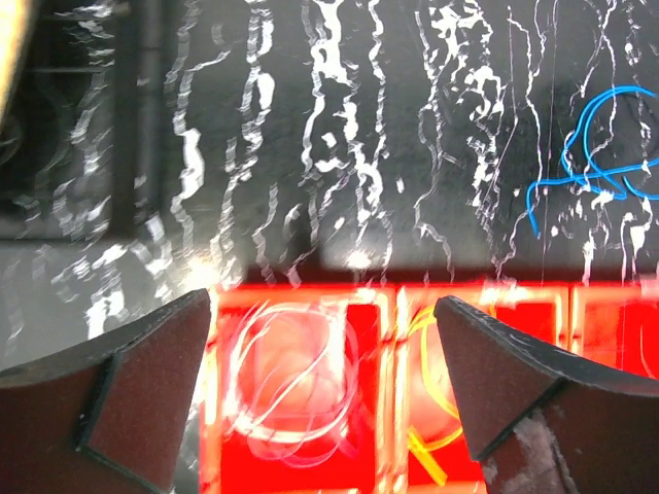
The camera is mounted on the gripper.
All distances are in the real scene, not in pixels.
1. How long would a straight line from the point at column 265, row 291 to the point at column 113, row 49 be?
About 22.8 cm
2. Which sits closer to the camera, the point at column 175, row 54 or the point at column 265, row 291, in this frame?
The point at column 265, row 291
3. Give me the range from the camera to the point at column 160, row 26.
About 30.8 cm
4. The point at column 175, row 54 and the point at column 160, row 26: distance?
About 2.4 cm
